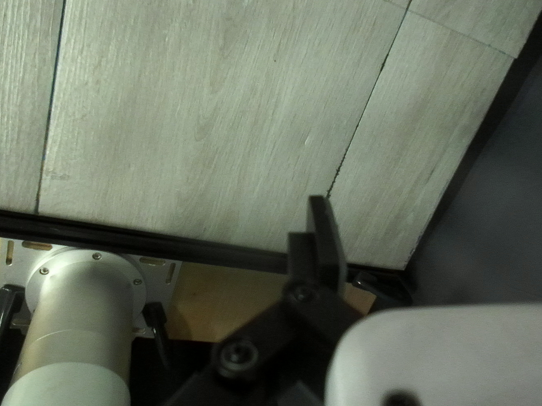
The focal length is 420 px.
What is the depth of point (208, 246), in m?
0.483
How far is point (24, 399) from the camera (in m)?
0.318
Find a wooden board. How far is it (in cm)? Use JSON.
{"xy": [444, 71], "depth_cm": 46.3}
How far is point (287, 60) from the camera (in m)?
0.416
